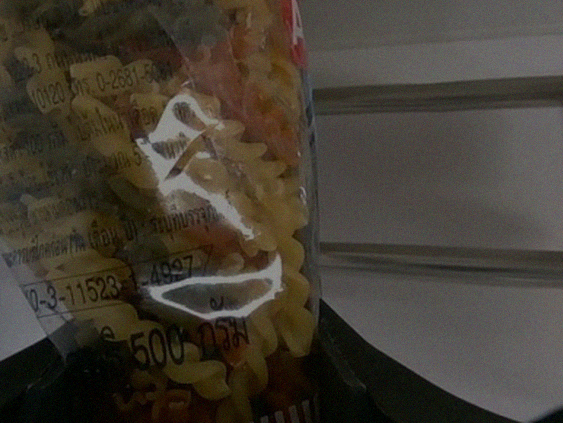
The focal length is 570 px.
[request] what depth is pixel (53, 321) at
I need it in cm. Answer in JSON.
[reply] {"answer_cm": 9.3}
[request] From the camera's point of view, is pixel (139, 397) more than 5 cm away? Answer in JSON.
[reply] {"answer": true}
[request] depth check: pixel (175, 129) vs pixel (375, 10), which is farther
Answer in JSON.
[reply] {"answer": "pixel (375, 10)"}
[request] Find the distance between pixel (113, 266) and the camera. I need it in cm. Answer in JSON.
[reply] {"answer_cm": 8.9}
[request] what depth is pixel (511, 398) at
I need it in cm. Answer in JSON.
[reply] {"answer_cm": 44.8}
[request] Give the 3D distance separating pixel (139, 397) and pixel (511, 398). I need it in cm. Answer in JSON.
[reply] {"answer_cm": 42.4}
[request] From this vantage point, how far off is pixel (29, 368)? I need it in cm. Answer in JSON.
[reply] {"answer_cm": 8.9}
